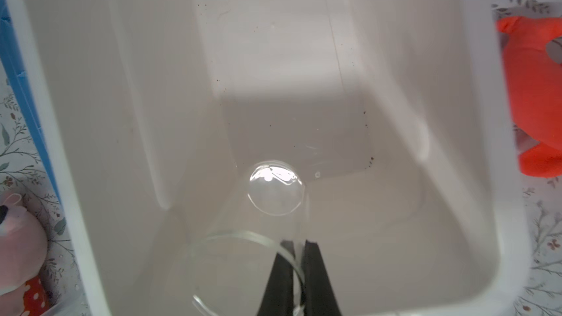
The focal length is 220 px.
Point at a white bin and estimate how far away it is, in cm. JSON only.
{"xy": [212, 55], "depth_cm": 28.0}
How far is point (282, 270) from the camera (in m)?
0.075
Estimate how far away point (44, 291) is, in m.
0.338
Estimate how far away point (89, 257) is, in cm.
12.6
